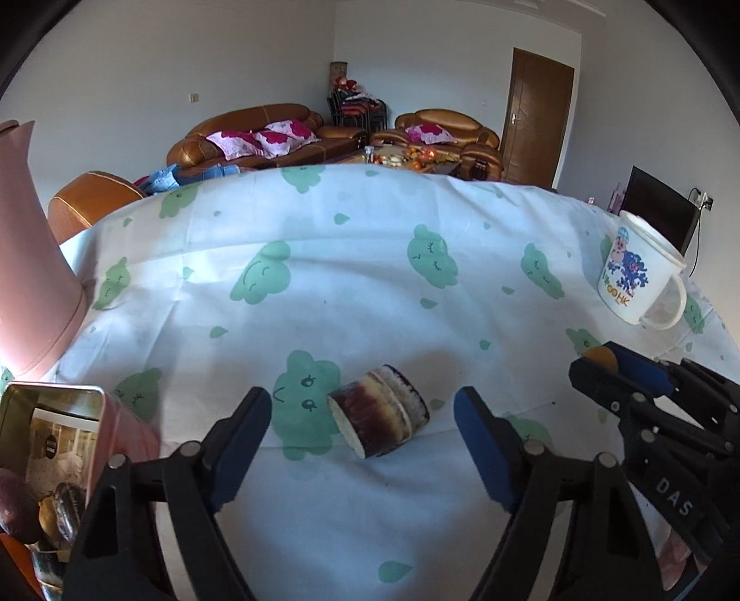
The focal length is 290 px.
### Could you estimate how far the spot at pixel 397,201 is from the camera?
24.8 cm

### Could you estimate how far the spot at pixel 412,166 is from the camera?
159.1 cm

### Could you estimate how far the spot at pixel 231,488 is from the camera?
6.5 cm

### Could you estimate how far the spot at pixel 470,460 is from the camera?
12.3 cm

